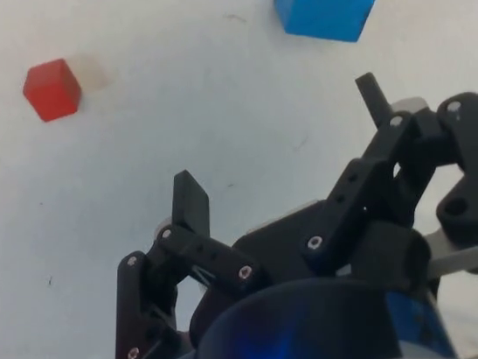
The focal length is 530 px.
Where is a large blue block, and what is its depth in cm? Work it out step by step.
Pixel: (325, 10)
Endpoints: (278, 16), (368, 16)
Apparent size = 368 - 278 = 90 px
Physical size: about 5.5 cm
Depth = focal length * physical size / apparent size = 530 * 5.5 / 90 = 32.4 cm
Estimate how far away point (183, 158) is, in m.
0.461
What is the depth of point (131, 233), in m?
0.523
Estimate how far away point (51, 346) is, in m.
0.660
